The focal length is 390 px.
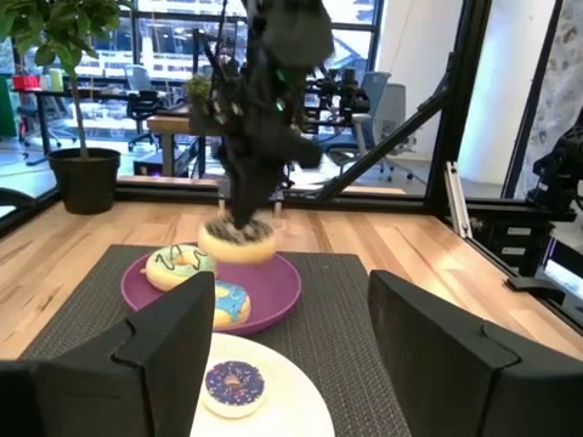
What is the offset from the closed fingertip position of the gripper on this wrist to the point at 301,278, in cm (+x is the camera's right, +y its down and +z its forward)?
(1.1, 5.7, 40.0)

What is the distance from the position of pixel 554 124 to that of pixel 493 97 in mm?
1040

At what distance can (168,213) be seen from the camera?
692 millimetres

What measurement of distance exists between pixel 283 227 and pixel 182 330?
0.600 meters

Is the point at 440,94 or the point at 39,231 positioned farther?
the point at 440,94

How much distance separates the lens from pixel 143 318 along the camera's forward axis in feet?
0.239

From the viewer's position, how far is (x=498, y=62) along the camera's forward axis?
350.0 centimetres

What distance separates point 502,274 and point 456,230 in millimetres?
164

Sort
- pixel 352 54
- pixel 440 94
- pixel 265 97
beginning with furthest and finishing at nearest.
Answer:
pixel 352 54 > pixel 440 94 > pixel 265 97

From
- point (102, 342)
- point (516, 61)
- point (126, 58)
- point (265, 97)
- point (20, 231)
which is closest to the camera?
point (102, 342)

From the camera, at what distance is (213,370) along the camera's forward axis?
1.009 ft

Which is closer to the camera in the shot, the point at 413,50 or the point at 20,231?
the point at 20,231

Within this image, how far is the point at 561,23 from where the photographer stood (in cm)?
258.7

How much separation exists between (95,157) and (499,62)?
3.714 meters

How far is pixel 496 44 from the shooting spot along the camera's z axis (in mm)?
3519

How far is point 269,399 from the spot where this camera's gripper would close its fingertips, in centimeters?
22.8

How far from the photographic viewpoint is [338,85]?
112.38 inches

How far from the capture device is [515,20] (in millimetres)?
3321

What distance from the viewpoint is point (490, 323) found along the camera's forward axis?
0.075 m

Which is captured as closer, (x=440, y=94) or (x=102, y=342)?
(x=102, y=342)

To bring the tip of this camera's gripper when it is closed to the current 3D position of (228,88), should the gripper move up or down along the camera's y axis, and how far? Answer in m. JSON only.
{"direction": "up", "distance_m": 0.145}

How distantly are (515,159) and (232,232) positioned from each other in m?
3.087

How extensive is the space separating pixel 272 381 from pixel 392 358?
0.806ft

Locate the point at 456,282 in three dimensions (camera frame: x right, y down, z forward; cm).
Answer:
(21.7, 8.5, 53.8)

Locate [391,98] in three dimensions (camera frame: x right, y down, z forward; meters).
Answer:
(0.869, -1.047, 3.527)

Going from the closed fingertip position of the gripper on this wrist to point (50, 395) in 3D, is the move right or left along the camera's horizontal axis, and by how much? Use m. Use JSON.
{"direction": "left", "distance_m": 0.024}

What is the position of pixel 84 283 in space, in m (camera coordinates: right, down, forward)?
(-0.246, 0.077, 0.446)
